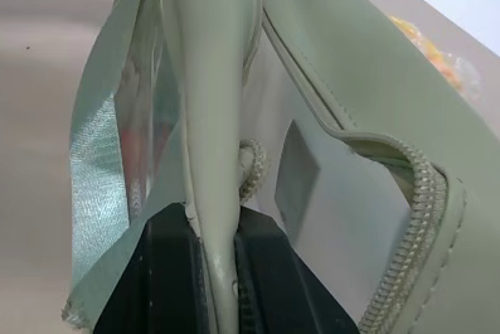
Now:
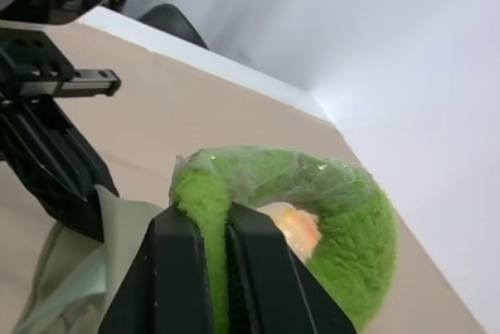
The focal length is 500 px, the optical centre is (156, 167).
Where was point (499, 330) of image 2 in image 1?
out of view
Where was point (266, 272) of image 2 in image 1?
on the gripper
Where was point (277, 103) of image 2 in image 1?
out of view
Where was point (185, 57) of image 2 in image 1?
out of view
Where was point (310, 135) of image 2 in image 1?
out of view
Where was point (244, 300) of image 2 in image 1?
on the gripper
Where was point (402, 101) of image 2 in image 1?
out of view
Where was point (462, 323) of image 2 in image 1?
out of view
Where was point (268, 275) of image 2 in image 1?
on the gripper
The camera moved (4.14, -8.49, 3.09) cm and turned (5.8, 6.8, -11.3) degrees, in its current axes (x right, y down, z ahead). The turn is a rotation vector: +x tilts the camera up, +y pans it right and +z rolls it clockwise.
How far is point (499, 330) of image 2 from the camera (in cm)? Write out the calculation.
In image 1: out of view, so can't triangulate
Depth: about 56.1 cm
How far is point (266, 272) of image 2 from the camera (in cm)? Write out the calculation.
In image 1: it moves with the camera, so can't triangulate
Depth: about 7.1 cm
